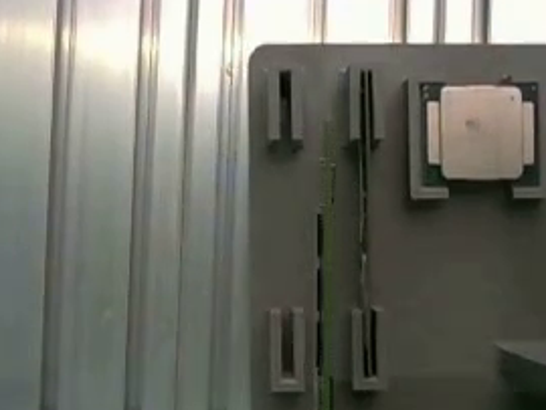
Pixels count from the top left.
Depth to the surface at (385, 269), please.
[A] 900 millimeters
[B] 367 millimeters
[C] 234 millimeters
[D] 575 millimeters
[B]
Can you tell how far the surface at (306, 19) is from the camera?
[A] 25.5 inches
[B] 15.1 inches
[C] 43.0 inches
[B]
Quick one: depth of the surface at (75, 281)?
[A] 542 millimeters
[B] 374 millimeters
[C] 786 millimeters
[B]
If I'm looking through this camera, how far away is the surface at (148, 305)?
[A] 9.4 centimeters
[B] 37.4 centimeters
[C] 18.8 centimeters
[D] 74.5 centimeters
[B]
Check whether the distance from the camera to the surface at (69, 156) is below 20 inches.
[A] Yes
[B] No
[A]
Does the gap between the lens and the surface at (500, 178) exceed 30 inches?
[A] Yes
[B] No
[B]
